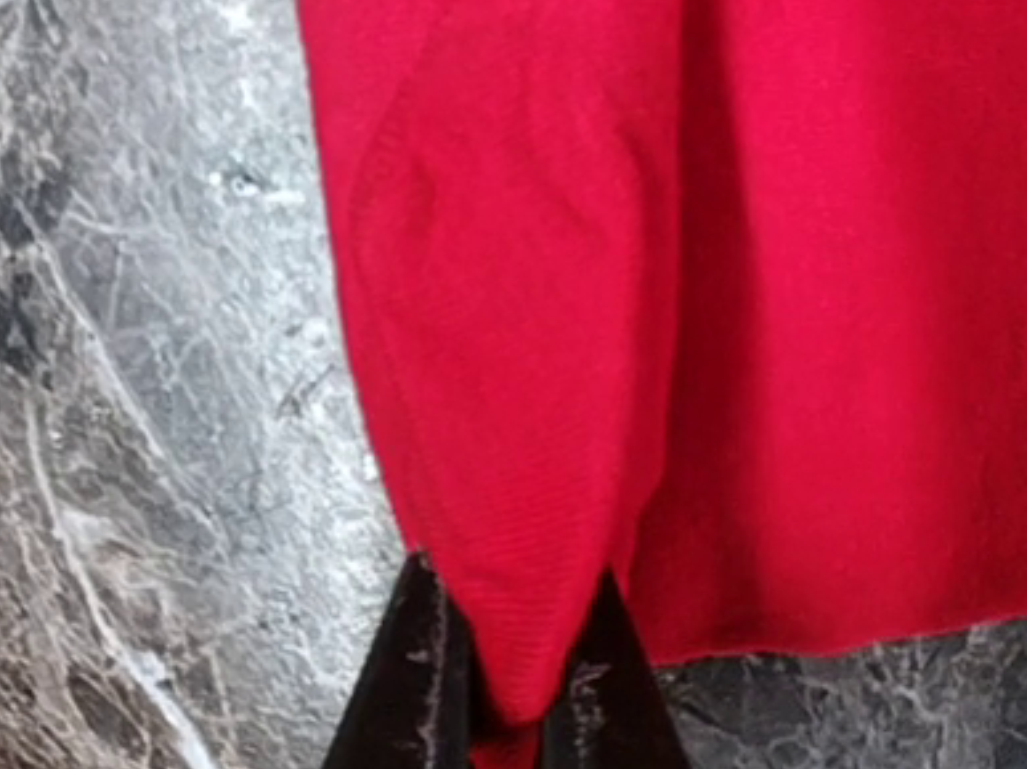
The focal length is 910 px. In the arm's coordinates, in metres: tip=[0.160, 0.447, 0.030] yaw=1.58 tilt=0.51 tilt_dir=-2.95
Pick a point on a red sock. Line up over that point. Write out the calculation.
Red sock: pixel (821, 261)
Where the gripper would land: (507, 601)
Offset right in the image ~ 0.029 m
Offset up in the image ~ 0.031 m
Image right, in the arm's axes = (cos(yaw), sin(yaw)) = (cos(1.58), sin(1.58)) = (-0.009, 1.000)
Image up, in the arm's axes = (-sin(yaw), cos(yaw)) = (-1.000, -0.009)
Move = offset right * image right + offset up * image up = 0.029 * (-0.009, 1.000) + 0.031 * (-1.000, -0.009) = (-0.031, 0.029) m
Goal = tip + move = (0.160, 0.447) + (-0.031, 0.029) = (0.129, 0.476) m
Distance to move = sqrt((-0.031)**2 + 0.029**2) = 0.042 m
Lined up already (within 0.02 m)? 0.042 >= 0.02, so no
